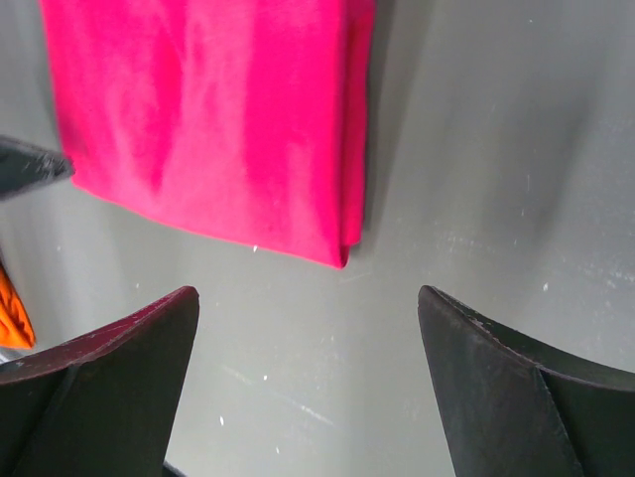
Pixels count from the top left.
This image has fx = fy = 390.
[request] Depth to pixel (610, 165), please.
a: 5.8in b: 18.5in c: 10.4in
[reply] a: 5.8in
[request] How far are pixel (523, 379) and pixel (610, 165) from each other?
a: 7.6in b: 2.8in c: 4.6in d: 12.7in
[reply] c: 4.6in
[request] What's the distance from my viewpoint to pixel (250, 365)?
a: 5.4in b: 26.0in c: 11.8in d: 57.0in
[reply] c: 11.8in
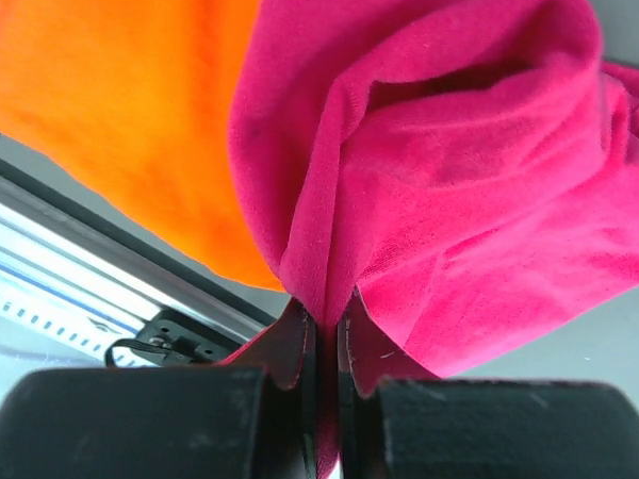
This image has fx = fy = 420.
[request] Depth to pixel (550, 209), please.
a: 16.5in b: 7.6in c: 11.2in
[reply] b: 7.6in
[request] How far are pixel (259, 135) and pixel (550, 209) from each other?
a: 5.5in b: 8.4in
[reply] a: 5.5in
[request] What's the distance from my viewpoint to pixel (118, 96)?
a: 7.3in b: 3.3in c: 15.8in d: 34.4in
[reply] a: 7.3in
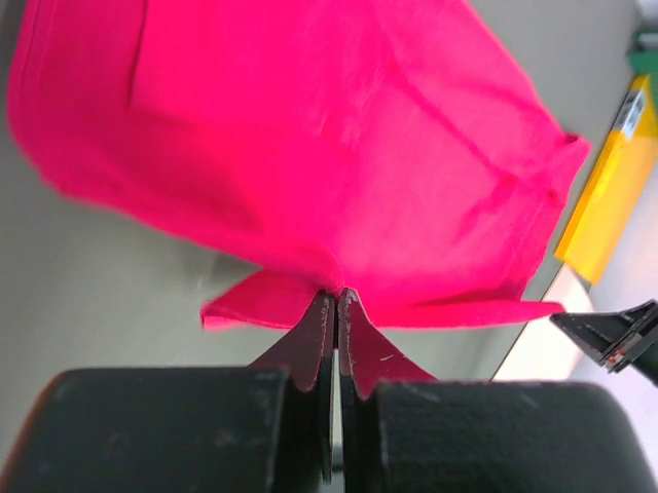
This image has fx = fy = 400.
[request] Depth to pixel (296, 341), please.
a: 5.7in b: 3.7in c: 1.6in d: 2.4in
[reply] b: 3.7in
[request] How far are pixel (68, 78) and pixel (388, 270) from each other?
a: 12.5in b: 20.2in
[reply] a: 12.5in
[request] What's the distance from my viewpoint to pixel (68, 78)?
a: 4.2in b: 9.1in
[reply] b: 9.1in
